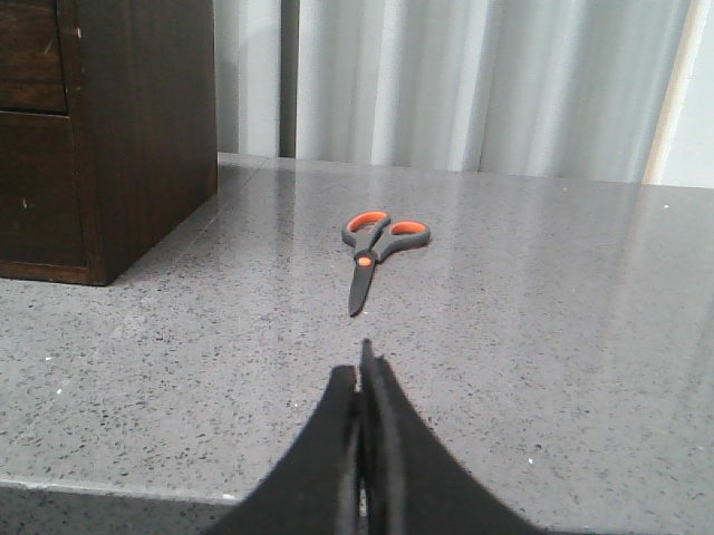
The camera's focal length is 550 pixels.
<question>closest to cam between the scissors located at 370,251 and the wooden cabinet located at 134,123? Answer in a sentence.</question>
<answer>From the camera's viewpoint, the closer of the scissors located at 370,251 and the wooden cabinet located at 134,123 is the wooden cabinet.</answer>
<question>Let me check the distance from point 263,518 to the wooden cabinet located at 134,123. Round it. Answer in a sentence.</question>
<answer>The Euclidean distance from point 263,518 to the wooden cabinet located at 134,123 measures 38 centimetres.</answer>
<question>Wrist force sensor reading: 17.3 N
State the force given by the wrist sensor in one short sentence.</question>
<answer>The wrist force sensor reads 17.3 N.</answer>
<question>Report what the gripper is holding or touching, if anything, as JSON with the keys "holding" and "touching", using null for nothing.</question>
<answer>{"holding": null, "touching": null}</answer>
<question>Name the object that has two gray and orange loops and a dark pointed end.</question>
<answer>A pair of scissors</answer>
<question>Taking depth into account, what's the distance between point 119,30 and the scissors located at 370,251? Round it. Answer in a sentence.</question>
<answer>The distance separating point 119,30 and the scissors located at 370,251 is roughly 24 centimetres.</answer>
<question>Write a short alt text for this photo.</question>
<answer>Scissors on a speckled gray countertop beside dark wooden furniture</answer>
